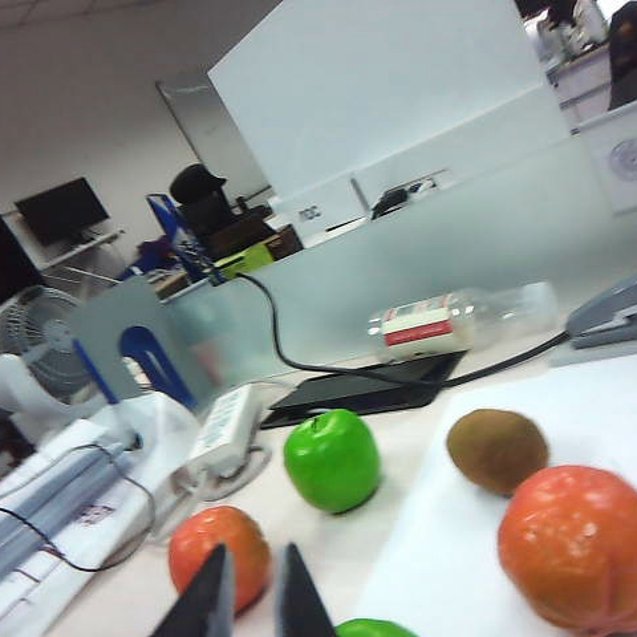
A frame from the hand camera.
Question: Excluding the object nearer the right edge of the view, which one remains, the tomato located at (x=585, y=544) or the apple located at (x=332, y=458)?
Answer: the apple

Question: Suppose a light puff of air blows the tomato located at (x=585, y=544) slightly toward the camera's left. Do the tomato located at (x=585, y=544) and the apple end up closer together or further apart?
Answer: closer together

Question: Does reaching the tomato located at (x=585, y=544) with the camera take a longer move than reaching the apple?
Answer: no

